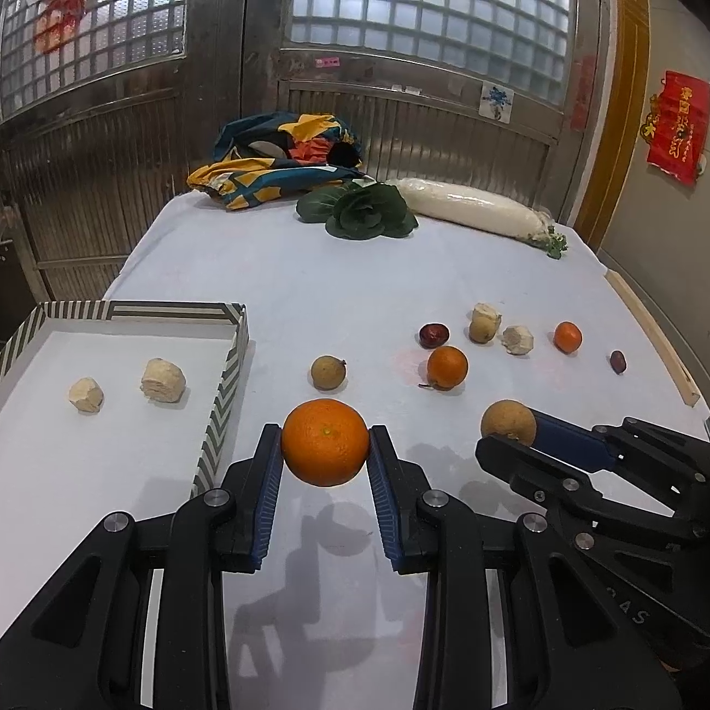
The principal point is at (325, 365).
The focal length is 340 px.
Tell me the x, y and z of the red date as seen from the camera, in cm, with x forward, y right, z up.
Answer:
27.7, 9.4, 1.9
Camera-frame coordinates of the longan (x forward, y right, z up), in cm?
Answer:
23.3, 0.4, -1.1
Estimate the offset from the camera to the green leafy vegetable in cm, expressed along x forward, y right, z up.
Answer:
44.4, 6.2, 20.5
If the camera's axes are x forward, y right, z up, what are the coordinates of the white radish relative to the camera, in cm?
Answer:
47.7, 25.3, 24.6
